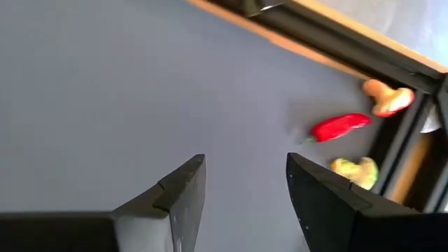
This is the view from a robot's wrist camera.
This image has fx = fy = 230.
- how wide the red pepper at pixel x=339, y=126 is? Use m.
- 0.017 metres
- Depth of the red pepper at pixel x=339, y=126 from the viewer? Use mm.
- 184 millimetres
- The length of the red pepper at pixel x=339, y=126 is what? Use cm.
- 5.2 centimetres
